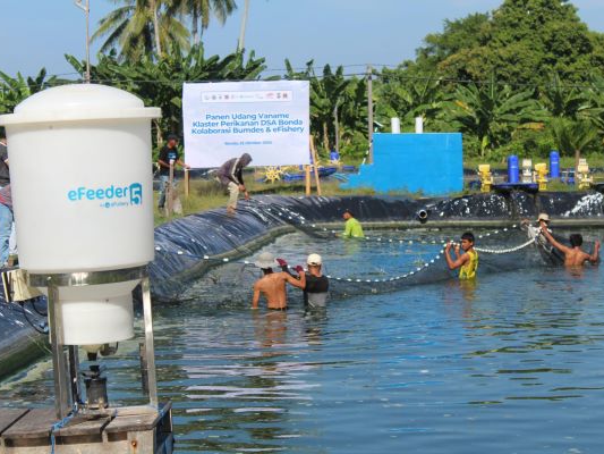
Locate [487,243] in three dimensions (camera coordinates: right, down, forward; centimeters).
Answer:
(439, 39, 2723)

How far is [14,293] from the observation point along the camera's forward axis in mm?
8260

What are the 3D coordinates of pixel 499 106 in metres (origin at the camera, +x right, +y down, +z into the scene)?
(8.09, -4.95, 47.30)

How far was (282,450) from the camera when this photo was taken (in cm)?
947

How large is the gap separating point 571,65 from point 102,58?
2831 cm

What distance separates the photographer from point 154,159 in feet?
167

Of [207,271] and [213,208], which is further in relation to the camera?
[213,208]

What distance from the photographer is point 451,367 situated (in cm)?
1285

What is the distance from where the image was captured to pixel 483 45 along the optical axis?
69.6 meters

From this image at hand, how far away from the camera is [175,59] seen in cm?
4625

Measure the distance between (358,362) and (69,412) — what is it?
6.16 metres

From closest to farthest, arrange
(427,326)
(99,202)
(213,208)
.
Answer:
1. (99,202)
2. (427,326)
3. (213,208)

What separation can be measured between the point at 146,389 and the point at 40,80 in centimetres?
4345

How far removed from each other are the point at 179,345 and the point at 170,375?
1.98m

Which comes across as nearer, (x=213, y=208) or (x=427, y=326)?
(x=427, y=326)

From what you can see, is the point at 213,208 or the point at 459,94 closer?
the point at 213,208

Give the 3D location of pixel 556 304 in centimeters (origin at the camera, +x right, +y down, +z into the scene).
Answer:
(398, 121, 1799)

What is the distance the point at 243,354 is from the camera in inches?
546

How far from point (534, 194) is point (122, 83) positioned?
20501 millimetres

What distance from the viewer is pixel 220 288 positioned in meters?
19.1

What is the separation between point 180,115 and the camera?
4837cm

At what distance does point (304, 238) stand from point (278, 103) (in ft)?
17.4

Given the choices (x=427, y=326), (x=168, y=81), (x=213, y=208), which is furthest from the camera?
(x=168, y=81)
